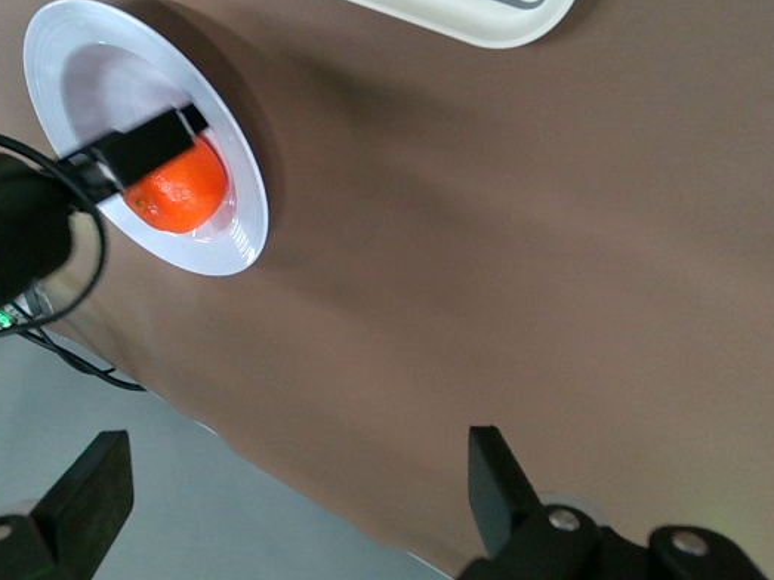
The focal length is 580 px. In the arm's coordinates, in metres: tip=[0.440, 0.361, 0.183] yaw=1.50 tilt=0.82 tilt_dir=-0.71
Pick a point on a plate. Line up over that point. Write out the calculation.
Plate: at (62, 33)
Where the gripper would land: (518, 130)
Error right in the picture ≈ -0.289 m
Error up in the picture ≈ 0.000 m
Picture right, in the arm's axes = (cos(yaw), sin(yaw)) = (cos(1.50), sin(1.50)) = (0.071, 0.997)
Picture up, in the arm's axes = (-sin(yaw), cos(yaw)) = (-0.997, 0.071)
Move = error right × picture right + error up × picture up = -0.289 × (0.071, 0.997) + 0.000 × (-0.997, 0.071) = (-0.021, -0.288) m
Target = tip + move = (0.440, 0.361) + (-0.021, -0.288) = (0.419, 0.073) m
Distance to move = √((-0.021)² + (-0.288)²) = 0.289 m
Already lined up (within 0.02 m)? 0.289 ≥ 0.02, so no
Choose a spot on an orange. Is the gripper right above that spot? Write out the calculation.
Orange: at (181, 188)
Where the gripper would land: (518, 130)
Error right in the picture ≈ -0.194 m
Error up in the picture ≈ -0.081 m
Picture right, in the arm's axes = (cos(yaw), sin(yaw)) = (cos(1.50), sin(1.50)) = (0.071, 0.997)
Picture up, in the arm's axes = (-sin(yaw), cos(yaw)) = (-0.997, 0.071)
Move = error right × picture right + error up × picture up = -0.194 × (0.071, 0.997) + (-0.081) × (-0.997, 0.071) = (0.067, -0.199) m
Target = tip + move = (0.440, 0.361) + (0.067, -0.199) = (0.507, 0.162) m
Distance to move = √(0.067² + (-0.199)²) = 0.210 m
Lined up (within 0.02 m)? 0.210 ≥ 0.02, so no
